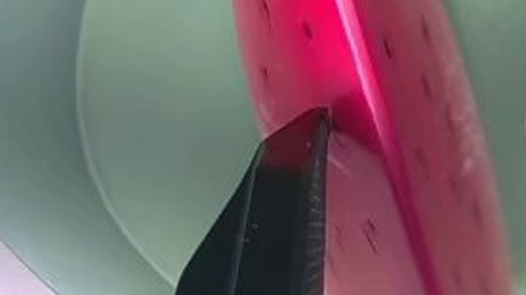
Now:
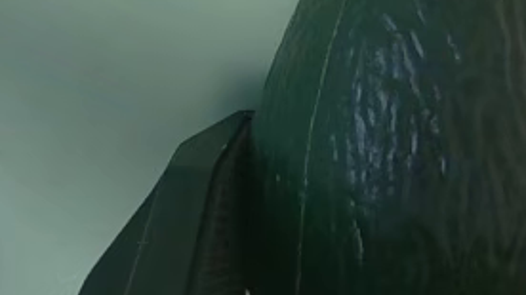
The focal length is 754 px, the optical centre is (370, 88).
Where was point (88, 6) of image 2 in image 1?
out of view
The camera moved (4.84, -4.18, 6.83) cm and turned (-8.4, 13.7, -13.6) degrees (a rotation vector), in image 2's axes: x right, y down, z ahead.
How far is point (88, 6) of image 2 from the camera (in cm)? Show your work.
Same point in image 1: out of view, so can't triangulate
Estimated depth ≈ 12.3 cm
